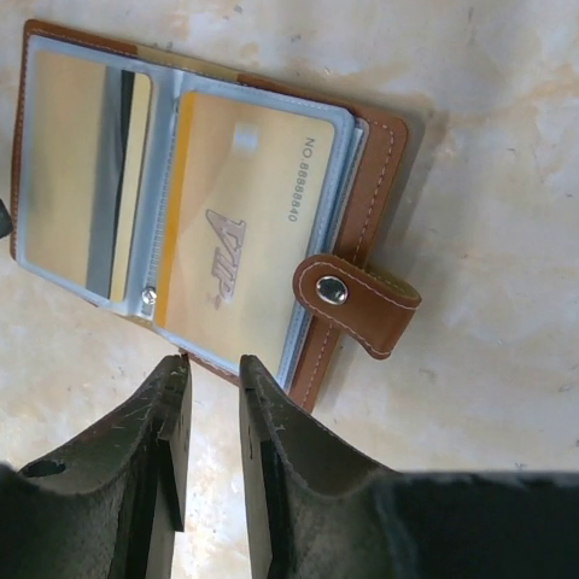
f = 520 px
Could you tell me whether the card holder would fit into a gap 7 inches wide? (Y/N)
Y
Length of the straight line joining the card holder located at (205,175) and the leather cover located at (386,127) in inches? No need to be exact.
2
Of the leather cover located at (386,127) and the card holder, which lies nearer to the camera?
leather cover
